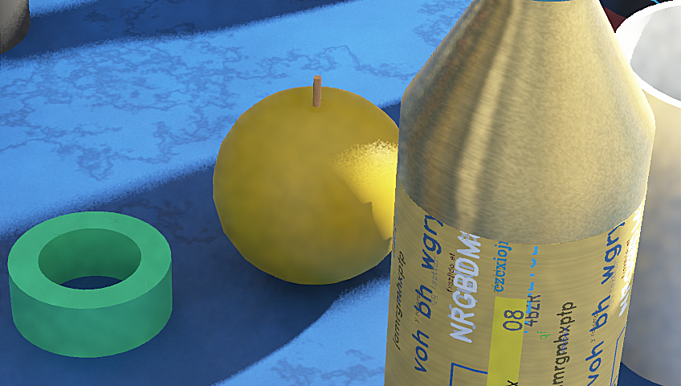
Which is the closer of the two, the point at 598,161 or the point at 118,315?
the point at 598,161

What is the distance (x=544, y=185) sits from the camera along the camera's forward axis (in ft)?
1.407

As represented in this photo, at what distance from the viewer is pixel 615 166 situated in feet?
1.424

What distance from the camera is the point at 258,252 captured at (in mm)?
569

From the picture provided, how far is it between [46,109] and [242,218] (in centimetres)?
14.0

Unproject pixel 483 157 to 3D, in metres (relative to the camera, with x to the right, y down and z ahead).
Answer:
(0.034, -0.008, 0.430)

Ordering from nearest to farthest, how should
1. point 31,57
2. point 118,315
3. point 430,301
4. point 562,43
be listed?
point 562,43
point 430,301
point 118,315
point 31,57

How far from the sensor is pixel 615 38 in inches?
17.36

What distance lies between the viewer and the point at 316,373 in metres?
0.556

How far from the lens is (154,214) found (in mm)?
622

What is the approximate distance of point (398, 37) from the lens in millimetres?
726

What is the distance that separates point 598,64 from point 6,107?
30.6 centimetres

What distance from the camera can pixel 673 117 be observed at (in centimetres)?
49.5

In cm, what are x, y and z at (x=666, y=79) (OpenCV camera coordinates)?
(9.8, -3.4, 55.0)

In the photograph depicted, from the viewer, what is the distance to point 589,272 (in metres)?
0.448

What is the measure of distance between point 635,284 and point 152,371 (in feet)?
0.485

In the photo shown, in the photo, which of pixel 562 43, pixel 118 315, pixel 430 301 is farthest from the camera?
pixel 118 315

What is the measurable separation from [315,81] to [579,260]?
0.145m

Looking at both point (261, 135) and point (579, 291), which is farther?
point (261, 135)

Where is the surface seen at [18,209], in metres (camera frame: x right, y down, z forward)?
(-0.110, 0.006, 0.622)

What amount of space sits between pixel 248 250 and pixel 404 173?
5.02 inches

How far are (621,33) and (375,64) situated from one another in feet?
0.642
